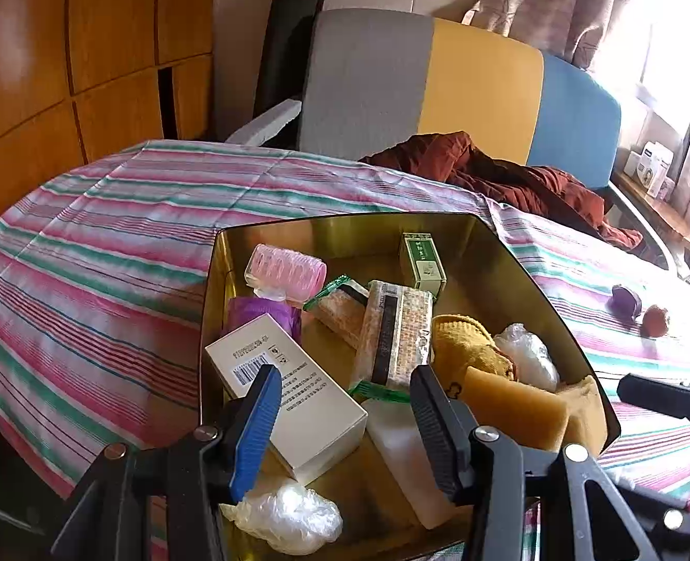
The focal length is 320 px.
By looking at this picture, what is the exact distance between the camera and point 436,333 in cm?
22.3

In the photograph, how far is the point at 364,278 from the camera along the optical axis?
31.5cm

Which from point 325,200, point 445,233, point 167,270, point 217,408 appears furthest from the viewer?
point 325,200

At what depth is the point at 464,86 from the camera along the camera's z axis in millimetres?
802

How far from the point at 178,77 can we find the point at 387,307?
1.160m

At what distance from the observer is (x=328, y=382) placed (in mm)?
171

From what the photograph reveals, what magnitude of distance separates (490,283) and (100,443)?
1.277 feet

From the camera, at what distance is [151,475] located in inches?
2.38

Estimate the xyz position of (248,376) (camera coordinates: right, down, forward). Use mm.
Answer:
(-55, 55, 171)

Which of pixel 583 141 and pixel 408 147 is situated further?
pixel 583 141

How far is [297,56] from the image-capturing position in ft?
2.911

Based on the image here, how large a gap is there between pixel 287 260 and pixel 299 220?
0.149ft

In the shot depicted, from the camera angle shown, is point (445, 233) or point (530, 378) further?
point (445, 233)

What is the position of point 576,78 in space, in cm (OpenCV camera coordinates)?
(77.8, -68.6, 69.4)

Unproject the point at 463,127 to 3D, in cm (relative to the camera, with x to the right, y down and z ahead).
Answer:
(37.1, -47.8, 86.8)

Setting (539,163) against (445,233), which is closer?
(445,233)

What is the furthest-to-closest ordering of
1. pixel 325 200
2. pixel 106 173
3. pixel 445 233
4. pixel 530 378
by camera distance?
pixel 106 173 > pixel 325 200 > pixel 445 233 > pixel 530 378

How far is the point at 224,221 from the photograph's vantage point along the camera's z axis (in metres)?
0.374

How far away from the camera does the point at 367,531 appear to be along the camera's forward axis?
0.153 m

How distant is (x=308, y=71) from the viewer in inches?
34.05

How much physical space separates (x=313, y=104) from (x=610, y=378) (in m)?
1.033

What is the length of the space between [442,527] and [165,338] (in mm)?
262
